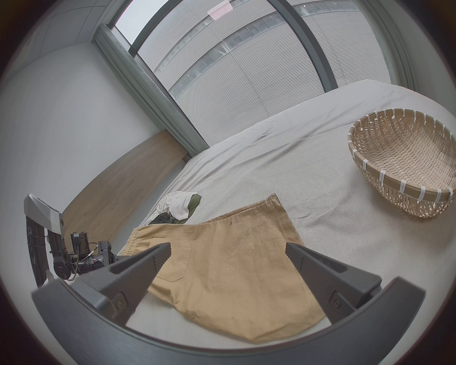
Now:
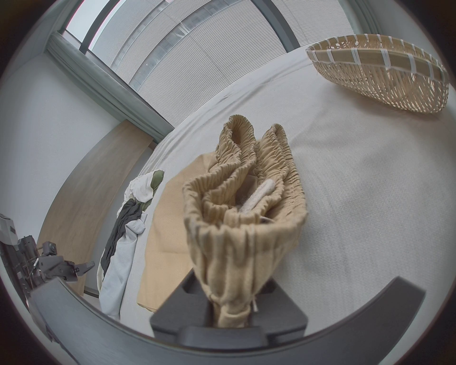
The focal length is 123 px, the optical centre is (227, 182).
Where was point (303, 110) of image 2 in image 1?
[332, 189]
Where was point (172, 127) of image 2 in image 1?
[207, 146]
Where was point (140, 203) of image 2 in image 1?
[174, 219]
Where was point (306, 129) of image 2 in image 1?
[330, 211]
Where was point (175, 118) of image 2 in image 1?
[211, 138]
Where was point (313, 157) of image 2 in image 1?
[327, 237]
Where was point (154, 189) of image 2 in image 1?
[190, 211]
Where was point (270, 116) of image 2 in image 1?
[305, 184]
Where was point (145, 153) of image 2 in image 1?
[178, 165]
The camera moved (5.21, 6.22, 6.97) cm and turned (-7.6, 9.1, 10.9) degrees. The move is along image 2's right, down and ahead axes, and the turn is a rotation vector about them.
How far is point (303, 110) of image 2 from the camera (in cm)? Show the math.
Match in image 1: (332, 189)
Lens distortion: too large to triangulate
Depth by eye: about 15.7 cm
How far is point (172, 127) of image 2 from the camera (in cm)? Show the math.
Match in image 1: (207, 146)
Lens distortion: too large to triangulate
Depth by eye: about 115.2 cm
